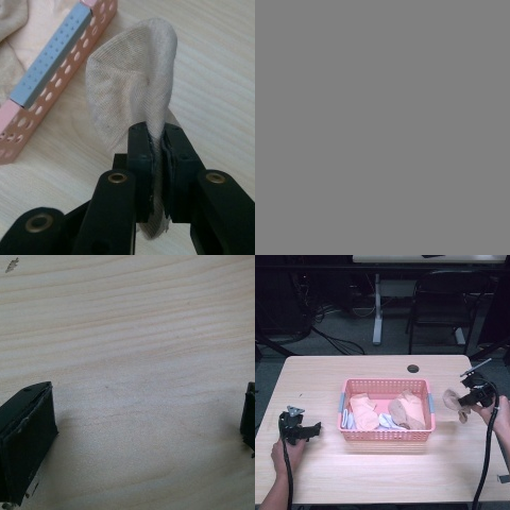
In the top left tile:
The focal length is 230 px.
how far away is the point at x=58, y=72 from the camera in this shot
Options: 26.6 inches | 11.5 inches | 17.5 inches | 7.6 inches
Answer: 7.6 inches
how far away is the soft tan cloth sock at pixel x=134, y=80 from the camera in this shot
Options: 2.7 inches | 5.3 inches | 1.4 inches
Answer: 5.3 inches
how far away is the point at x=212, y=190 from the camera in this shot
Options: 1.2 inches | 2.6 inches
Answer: 2.6 inches
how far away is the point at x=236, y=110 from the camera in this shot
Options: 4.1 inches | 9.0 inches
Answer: 9.0 inches
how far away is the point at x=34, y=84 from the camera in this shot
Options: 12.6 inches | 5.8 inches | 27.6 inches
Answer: 5.8 inches
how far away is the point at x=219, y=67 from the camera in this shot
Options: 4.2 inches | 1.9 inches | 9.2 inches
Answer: 9.2 inches
